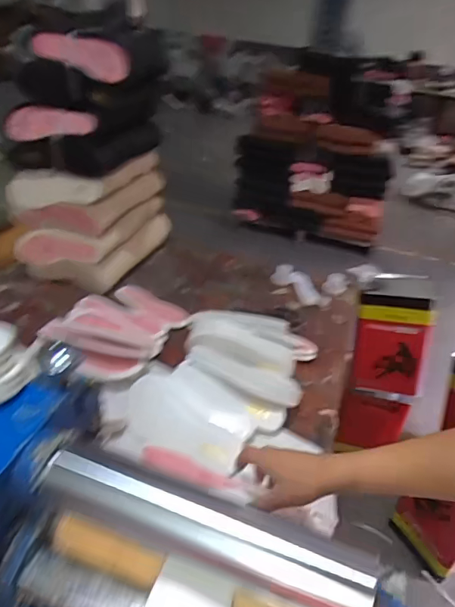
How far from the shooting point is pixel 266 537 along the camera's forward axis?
0.32m

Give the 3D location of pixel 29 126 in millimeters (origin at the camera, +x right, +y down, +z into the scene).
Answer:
(-417, -373, 946)

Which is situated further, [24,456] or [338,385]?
[338,385]

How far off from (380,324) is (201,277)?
611 mm

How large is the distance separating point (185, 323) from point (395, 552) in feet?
3.50

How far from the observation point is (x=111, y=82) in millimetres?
906

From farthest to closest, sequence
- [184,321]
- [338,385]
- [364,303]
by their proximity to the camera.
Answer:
[364,303] → [184,321] → [338,385]

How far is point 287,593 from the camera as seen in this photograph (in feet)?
0.99

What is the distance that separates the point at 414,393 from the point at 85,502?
4.596 ft

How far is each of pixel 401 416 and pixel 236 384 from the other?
98.7 centimetres

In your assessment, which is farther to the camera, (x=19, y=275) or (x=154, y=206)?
(x=154, y=206)

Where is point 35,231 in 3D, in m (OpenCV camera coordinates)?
(-0.456, -0.169, 1.063)

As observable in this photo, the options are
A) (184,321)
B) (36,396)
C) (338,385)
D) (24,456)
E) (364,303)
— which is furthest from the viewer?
(364,303)

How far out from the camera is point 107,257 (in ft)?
3.72

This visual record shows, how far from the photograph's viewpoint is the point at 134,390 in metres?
0.79

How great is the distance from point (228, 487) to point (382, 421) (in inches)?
42.35

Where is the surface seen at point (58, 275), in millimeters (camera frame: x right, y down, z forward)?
(-424, -69, 1126)

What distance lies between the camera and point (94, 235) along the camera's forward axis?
1.08 m

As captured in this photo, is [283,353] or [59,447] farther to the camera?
[283,353]

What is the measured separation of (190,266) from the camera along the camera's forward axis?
123.0 centimetres

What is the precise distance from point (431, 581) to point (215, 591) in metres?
1.39

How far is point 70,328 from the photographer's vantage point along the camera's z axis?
904mm

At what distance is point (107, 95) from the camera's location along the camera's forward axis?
0.95 meters
